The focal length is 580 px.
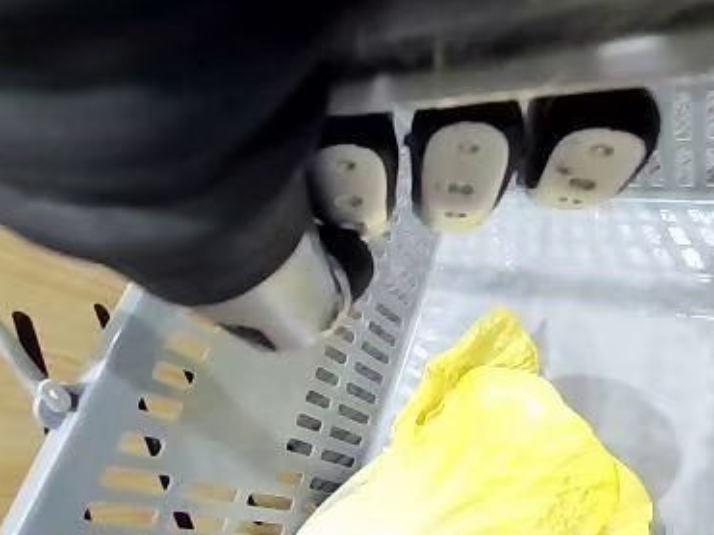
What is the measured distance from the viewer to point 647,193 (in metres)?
0.329

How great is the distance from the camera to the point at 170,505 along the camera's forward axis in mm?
232

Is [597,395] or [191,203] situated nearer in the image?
[191,203]

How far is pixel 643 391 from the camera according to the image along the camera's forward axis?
0.295 m

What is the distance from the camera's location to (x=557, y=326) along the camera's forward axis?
1.079ft

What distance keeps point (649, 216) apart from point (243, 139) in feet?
1.049

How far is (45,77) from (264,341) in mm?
61

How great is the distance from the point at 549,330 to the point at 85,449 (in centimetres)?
24.2

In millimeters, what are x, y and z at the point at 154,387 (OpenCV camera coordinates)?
(-76, 45, 219)

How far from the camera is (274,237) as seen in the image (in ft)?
0.245

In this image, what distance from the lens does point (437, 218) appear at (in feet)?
0.360

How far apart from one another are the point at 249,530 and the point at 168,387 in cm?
9.6

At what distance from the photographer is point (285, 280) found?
3.37 inches

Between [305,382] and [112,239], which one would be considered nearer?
[112,239]

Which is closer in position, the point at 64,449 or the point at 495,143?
the point at 495,143

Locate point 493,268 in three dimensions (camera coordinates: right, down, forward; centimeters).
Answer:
(8.4, 0.0, 35.9)

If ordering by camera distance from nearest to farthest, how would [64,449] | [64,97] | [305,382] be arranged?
[64,97] < [64,449] < [305,382]

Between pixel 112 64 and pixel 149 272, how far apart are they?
0.097ft

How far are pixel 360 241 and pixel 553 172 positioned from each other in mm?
38

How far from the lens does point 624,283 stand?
32.0 cm

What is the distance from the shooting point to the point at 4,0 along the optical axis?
0.043 m

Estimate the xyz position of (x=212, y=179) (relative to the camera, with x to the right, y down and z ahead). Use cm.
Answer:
(-1.5, -0.9, 6.1)

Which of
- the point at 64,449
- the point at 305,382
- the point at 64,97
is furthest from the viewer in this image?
the point at 305,382
